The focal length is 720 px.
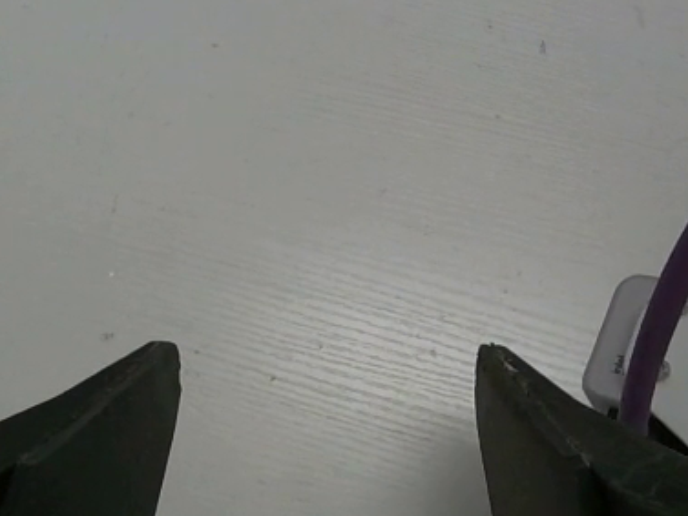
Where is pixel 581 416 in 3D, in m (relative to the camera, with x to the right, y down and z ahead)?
(0.033, 0.022, 0.100)

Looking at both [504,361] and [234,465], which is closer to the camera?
[504,361]

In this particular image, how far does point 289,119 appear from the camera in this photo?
0.36 m

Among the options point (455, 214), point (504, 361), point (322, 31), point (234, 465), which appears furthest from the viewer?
point (322, 31)

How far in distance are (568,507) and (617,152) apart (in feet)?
1.03

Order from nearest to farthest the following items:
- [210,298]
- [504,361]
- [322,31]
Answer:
[504,361] → [210,298] → [322,31]

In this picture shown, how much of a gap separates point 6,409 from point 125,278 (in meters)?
0.07

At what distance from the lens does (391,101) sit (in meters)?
0.37

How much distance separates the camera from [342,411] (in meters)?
0.31

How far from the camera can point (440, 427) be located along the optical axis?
30.6 cm

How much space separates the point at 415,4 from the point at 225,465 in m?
0.26

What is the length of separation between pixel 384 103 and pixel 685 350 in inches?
8.88

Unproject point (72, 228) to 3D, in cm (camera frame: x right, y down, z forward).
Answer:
(-12.5, -1.3, 32.9)

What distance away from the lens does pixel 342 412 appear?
306 mm

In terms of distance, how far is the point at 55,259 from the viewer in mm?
323

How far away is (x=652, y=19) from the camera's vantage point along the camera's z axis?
400 mm

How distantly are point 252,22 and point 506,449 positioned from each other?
313mm

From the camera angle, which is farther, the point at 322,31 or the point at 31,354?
the point at 322,31

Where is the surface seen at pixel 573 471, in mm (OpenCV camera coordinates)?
(27, 25, 82)

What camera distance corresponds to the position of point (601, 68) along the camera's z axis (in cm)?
38.4

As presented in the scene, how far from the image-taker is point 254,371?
0.31 meters

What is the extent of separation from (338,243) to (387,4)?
0.14m

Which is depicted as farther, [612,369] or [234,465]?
[234,465]
